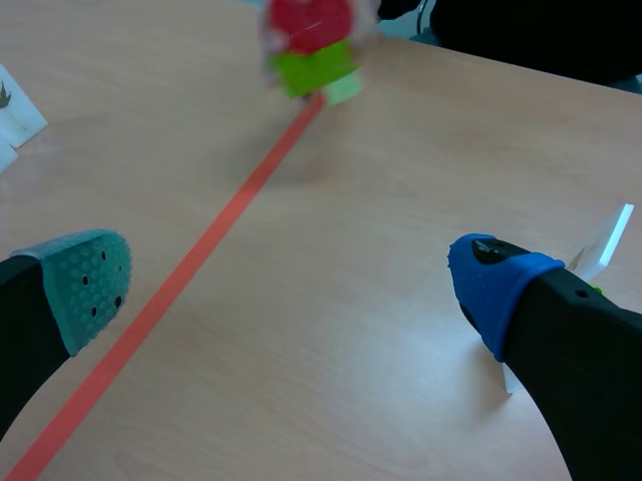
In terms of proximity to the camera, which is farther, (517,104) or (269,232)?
(517,104)

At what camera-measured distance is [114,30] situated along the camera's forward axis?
0.600 m

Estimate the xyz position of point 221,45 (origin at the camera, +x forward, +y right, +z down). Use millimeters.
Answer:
(580, -158, -288)

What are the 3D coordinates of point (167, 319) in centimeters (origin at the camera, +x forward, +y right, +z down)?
(35.4, -14.5, 7.3)

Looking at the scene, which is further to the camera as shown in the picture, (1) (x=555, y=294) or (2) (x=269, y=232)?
(2) (x=269, y=232)

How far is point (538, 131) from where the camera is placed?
499 millimetres

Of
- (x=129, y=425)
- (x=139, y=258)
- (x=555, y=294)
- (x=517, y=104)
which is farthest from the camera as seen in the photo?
(x=517, y=104)

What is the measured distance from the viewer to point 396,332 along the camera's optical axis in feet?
1.165

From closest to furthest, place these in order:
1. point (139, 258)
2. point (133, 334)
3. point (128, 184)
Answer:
1. point (133, 334)
2. point (139, 258)
3. point (128, 184)

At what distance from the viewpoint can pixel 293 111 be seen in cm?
50.6

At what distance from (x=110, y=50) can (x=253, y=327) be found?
0.490 m

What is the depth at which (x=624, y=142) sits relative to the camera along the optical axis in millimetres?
488

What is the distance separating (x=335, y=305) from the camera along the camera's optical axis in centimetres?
36.7

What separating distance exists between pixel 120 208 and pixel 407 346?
32.7 cm

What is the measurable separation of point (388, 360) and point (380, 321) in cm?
3.6

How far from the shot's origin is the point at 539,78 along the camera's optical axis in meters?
0.553

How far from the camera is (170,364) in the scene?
333mm

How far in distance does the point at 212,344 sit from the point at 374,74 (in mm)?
421

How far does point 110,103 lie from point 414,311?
0.462 meters

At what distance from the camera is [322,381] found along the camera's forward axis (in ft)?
1.085

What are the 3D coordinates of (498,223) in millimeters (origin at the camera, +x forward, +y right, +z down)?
(422, 184, -16)

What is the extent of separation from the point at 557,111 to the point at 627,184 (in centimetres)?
13.3

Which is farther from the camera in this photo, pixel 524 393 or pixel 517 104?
pixel 517 104
